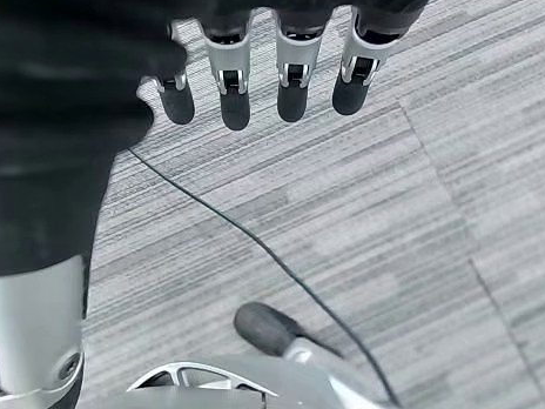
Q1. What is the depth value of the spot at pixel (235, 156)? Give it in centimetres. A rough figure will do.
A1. 61cm.

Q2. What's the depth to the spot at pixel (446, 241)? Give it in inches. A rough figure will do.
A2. 23in.

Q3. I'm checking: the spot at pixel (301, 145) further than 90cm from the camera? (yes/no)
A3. No.

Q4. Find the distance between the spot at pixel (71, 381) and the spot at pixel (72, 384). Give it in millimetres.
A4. 3mm.

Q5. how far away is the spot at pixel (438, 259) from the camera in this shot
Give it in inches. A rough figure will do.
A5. 23in.

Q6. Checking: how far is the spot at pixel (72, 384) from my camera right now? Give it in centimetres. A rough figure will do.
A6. 9cm.

